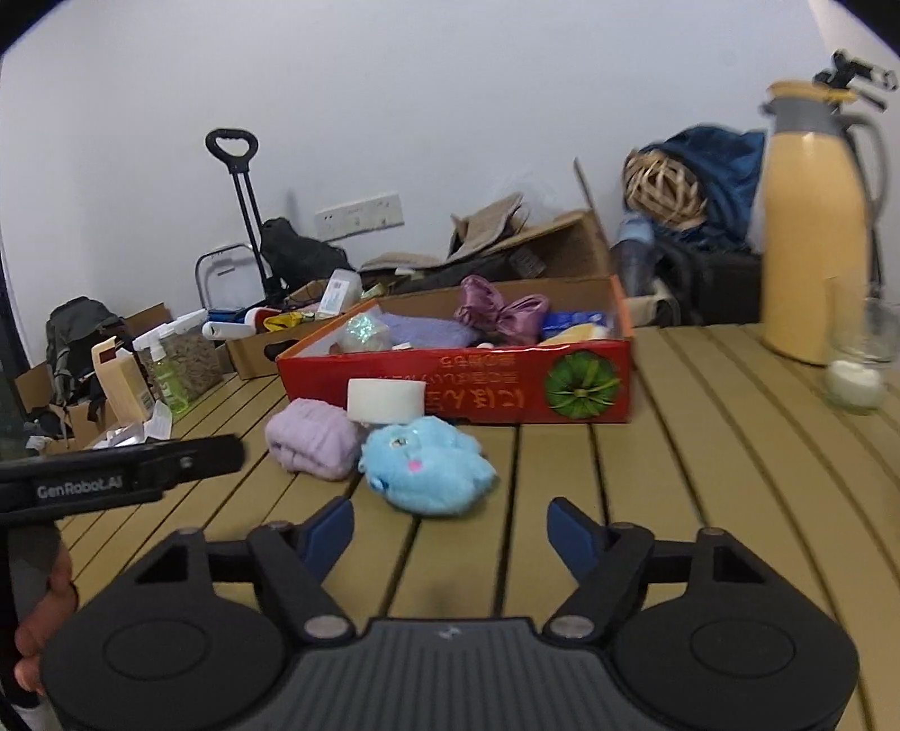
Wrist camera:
**Moving rightward in the image from the wicker ball located at x=661, y=189, is the gripper heading away from or toward the light blue plush located at x=426, y=468?
A: away from B: toward**
A

**If a spotlight sweeping sideways lit the wicker ball located at x=661, y=189 first and then the light blue plush located at x=426, y=468, which way was it moving, left or right?
A: right B: left**
B

